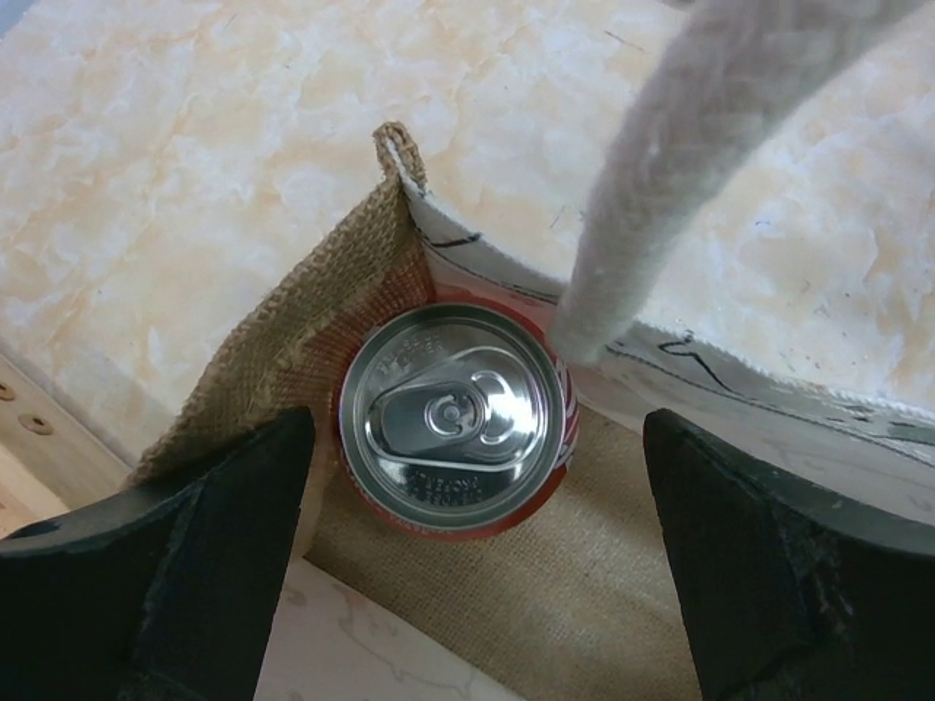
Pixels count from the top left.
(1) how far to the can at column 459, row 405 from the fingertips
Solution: 0.8 inches
